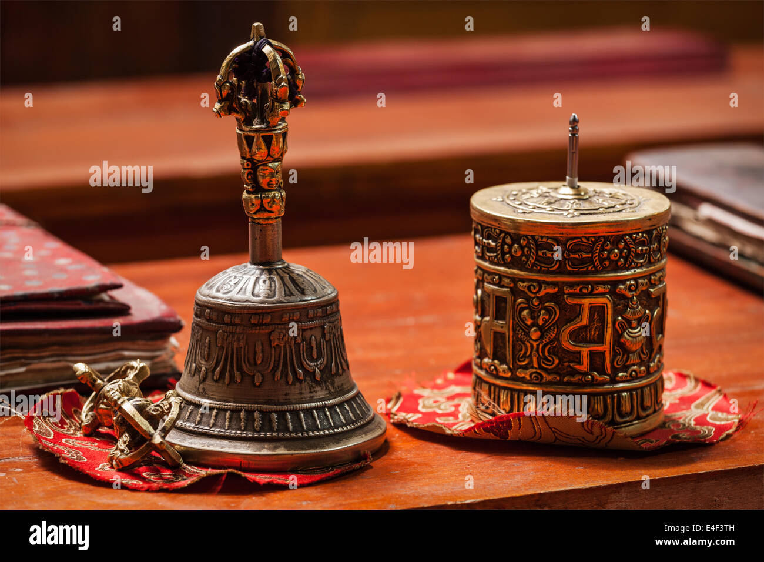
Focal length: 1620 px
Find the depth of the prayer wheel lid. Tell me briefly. The camera is 652 mm from the prayer wheel lid.
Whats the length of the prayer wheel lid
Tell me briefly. Around 81 mm long.
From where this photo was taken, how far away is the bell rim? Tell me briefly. Maybe 626 mm.
